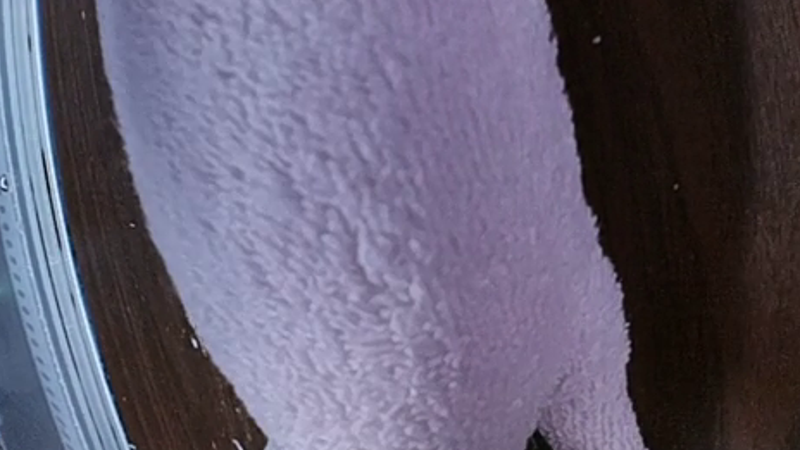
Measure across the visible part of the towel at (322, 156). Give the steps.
Actual size ≈ 5.0 cm
Edges: (140, 198), (566, 102)
Size in pixels = √((566 - 140)² + (198 - 102)²) = 437 px
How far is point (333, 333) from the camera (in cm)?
5.7
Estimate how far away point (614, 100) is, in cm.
9.1
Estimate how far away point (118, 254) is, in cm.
20.7
